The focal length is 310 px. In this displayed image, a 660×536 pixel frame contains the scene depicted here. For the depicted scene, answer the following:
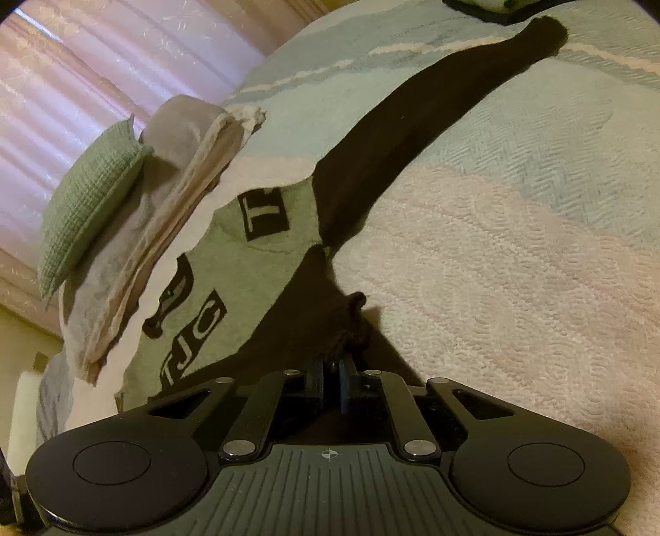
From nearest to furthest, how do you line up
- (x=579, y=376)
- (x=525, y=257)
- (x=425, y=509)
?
(x=425, y=509) → (x=579, y=376) → (x=525, y=257)

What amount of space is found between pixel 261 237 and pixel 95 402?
1.977 ft

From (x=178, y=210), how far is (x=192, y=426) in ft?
1.88

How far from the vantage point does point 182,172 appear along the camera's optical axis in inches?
20.39

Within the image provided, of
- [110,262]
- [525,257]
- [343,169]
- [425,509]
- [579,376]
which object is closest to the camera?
[425,509]

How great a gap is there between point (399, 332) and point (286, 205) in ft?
0.63

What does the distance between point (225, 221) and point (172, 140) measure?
0.35 meters

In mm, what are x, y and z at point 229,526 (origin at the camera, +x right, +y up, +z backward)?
(-16, -38, -35)

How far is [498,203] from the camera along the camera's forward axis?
16.8cm

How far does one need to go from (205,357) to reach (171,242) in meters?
0.36

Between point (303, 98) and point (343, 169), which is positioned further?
point (303, 98)

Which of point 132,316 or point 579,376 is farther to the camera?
point 132,316

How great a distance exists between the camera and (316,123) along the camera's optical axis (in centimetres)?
38.8

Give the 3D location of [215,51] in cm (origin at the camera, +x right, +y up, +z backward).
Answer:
(-59.7, 119.8, -117.9)

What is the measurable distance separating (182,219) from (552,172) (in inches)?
23.28

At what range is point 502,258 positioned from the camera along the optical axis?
154 millimetres

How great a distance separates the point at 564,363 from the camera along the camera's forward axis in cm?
11.0

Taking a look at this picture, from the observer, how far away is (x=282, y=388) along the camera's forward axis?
85 mm

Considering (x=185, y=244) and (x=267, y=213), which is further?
(x=185, y=244)

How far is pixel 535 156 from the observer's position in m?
0.16

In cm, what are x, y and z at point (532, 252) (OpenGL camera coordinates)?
(11.1, 1.6, -14.3)

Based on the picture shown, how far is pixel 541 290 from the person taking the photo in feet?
0.43

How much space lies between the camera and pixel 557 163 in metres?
0.15
